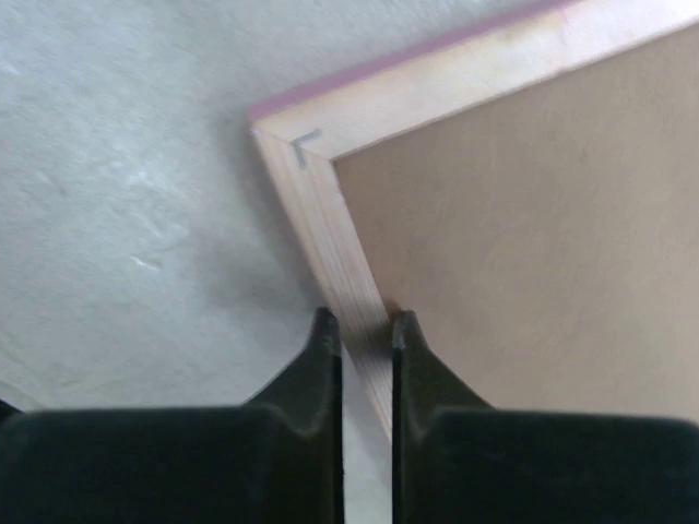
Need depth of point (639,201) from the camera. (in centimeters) Estimated at 15.3 centimeters.
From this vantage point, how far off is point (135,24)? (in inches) About 4.4 inches.
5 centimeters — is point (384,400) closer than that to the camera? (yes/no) no
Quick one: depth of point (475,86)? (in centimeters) Depth: 12.4 centimeters.
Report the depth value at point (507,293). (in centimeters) I'd say 16.0 centimeters.
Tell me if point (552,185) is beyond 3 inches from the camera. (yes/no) yes
